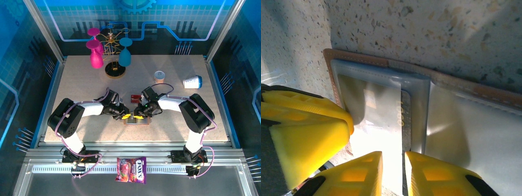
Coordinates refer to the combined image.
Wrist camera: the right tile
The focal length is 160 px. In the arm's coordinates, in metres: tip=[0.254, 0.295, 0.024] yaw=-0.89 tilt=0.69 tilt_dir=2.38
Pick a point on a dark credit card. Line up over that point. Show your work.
Dark credit card: pixel (406, 122)
Going straight down, the gripper lands at: (405, 147)
Error right in the image: about -0.001 m
Error up in the image: about 0.020 m
Image right, in the arm's axes = (cos(yaw), sin(yaw)) = (cos(-0.89), sin(-0.89)) = (0.629, -0.777)
Image up, in the arm's axes = (-sin(yaw), cos(yaw)) = (0.777, 0.629)
Move = error right * image right + error up * image up = -0.001 * (0.629, -0.777) + 0.020 * (0.777, 0.629) = (0.015, 0.013) m
Goal = tip + move = (0.254, 0.295) + (0.015, 0.013) = (0.269, 0.308) m
Distance to move = sqrt(0.015^2 + 0.013^2) = 0.01985 m
Lined up to begin with (within 0.02 m)? 0.01985 < 0.02, so yes
